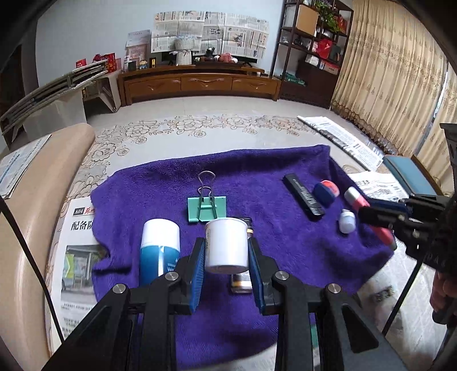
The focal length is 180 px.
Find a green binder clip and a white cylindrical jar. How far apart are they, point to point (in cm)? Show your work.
Green binder clip: pixel (206, 208), depth ≈ 18.4 cm
White cylindrical jar: pixel (226, 245), depth ≈ 9.9 cm
Gap across the image ≈ 2.7 cm
Depth gap = 18.4 - 9.9 = 8.5 cm
Straight-line distance = √(gap across the image² + depth gap²) = √(2.7² + 8.5²) = 8.9 cm
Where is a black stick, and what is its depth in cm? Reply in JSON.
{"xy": [304, 197], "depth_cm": 21.3}
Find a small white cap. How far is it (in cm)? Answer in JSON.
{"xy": [347, 221], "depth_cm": 18.3}
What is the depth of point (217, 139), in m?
0.312
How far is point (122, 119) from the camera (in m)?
1.255
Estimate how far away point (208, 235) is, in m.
0.109
